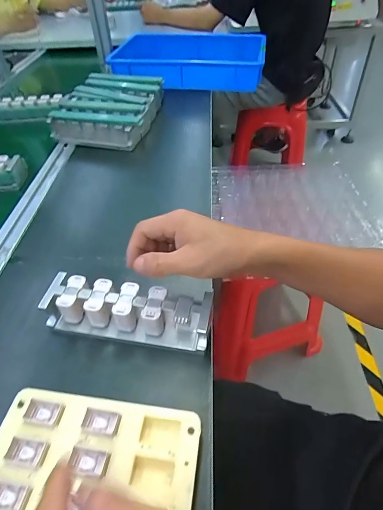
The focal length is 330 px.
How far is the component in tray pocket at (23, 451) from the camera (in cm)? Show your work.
Edges: (8, 448), (45, 457)
Actual span ≈ 3.3 cm
Span in pixels = √((45 − 8)² + (457 − 448)²) = 38 px
Depth = focal length × actual span / span in pixels = 330 × 3.3 / 38 = 28.7 cm
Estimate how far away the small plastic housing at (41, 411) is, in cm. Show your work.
Edges: (26, 409), (61, 417)
Actual span ≈ 3.3 cm
Span in pixels = √((61 − 26)² + (417 − 409)²) = 36 px
Depth = focal length × actual span / span in pixels = 330 × 3.3 / 36 = 30.2 cm
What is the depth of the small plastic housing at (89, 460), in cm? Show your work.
Edges: (69, 459), (107, 466)
Actual span ≈ 3.3 cm
Span in pixels = √((107 − 69)² + (466 − 459)²) = 39 px
Depth = focal length × actual span / span in pixels = 330 × 3.3 / 39 = 27.9 cm
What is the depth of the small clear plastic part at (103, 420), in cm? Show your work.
Edges: (83, 420), (118, 426)
Actual span ≈ 3.3 cm
Span in pixels = √((118 − 83)² + (426 − 420)²) = 36 px
Depth = focal length × actual span / span in pixels = 330 × 3.3 / 36 = 30.2 cm
